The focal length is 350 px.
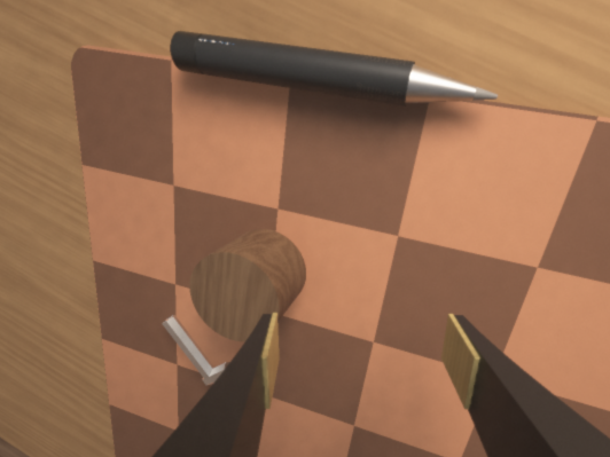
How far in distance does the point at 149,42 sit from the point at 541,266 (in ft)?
0.600

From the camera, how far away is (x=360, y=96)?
0.401ft

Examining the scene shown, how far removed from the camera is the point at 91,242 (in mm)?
201

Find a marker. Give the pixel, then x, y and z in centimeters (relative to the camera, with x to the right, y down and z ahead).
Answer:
(318, 70), at (0.5, -5.3, 12.1)

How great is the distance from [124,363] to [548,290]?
23.4 centimetres

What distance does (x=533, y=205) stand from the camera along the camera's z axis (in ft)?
0.400

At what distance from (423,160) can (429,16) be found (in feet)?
0.157

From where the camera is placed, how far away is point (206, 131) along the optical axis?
0.157 m

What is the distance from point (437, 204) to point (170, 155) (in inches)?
4.74

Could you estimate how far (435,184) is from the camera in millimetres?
131

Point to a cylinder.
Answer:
[247, 282]

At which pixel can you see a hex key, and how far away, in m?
(193, 351), 0.192 m

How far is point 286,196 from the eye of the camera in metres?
0.154

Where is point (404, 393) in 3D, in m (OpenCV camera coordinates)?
(0.048, 0.079, 0.162)

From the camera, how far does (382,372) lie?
6.42 inches

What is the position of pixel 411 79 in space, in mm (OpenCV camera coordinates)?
(34, -48, 113)

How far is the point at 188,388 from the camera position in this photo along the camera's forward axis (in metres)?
0.211
